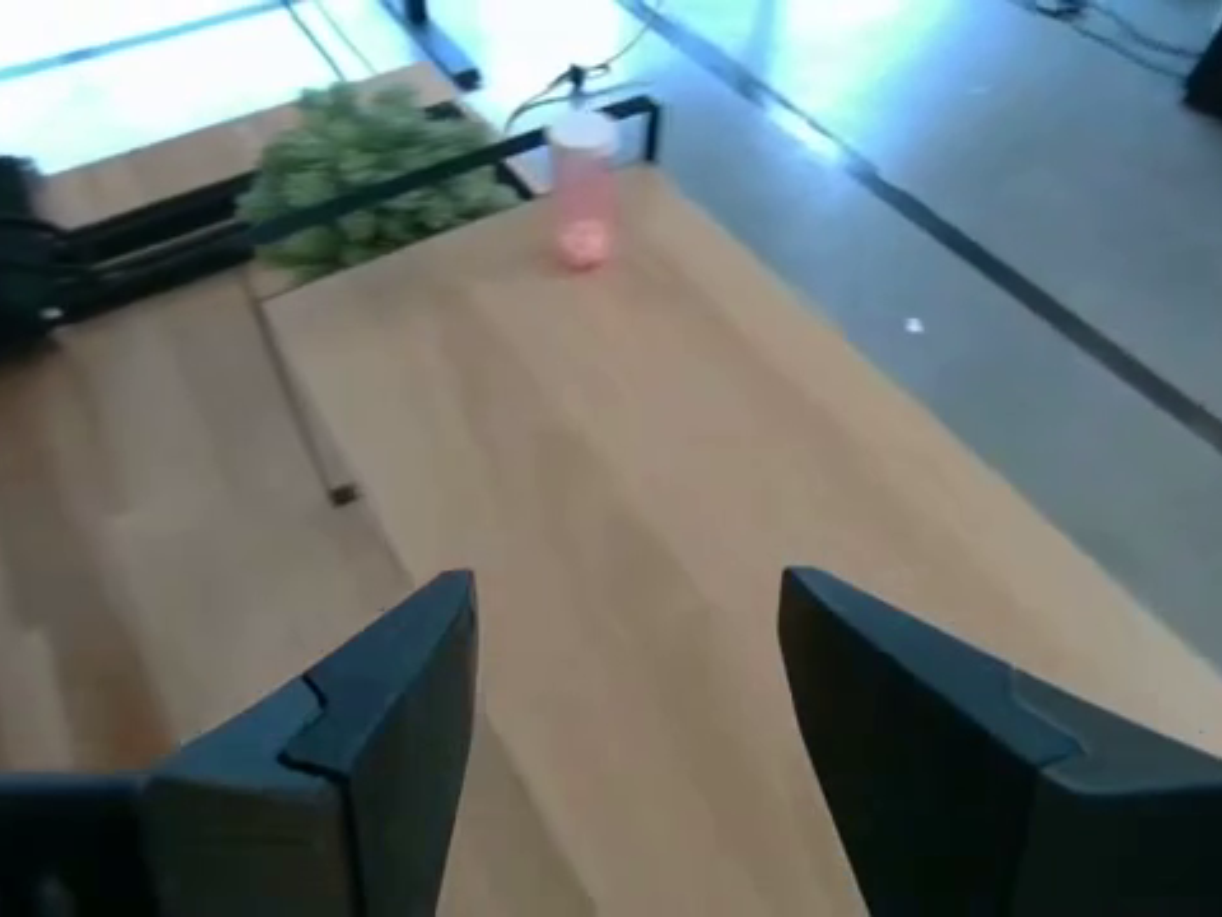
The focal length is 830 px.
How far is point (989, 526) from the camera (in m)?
0.280
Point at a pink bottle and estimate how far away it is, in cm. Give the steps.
Position in the image: (584, 131)
Edges: (582, 110), (582, 268)
Apparent span = 268 − 110 = 158 px
Physical span ≈ 6.4 cm
Distance from the camera = focal length × physical span ÷ apparent span = 830 × 6.4 ÷ 158 = 33.6 cm
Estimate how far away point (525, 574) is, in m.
0.268
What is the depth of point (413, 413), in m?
0.309
